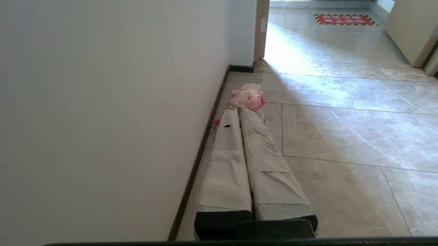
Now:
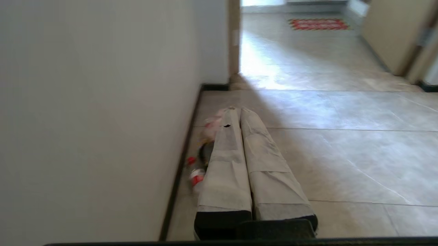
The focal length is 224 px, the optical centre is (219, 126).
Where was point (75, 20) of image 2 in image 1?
out of view
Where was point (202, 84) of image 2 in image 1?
[229, 66]
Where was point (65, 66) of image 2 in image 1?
[157, 14]
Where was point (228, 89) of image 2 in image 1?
[253, 71]
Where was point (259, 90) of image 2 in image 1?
[280, 73]
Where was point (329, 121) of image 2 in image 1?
[342, 101]
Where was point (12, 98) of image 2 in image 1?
[139, 24]
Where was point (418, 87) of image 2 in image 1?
[434, 78]
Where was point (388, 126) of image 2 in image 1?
[398, 109]
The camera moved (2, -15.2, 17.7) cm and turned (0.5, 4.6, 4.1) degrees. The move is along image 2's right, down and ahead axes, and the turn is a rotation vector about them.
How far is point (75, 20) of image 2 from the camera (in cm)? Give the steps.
Match in image 1: out of view, so can't triangulate
Depth ≈ 32.8 cm
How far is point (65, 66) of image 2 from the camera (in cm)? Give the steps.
Match in image 1: (157, 14)
Lens distortion: small
Without the rotation = (157, 14) rotated by (-0.5, -4.6, -4.1) degrees = (129, 19)
Shift in x = 129 - 65 = 64 px
Pixels from centre = 129 - 219 = -90 px
Depth = (focal length × move right - pixels from centre × move ahead) / shift = (224 × 2 - (-90) × 17.7) / 64 = (448 - (-1593)) / 64 = 2041 / 64 = 31.9 cm
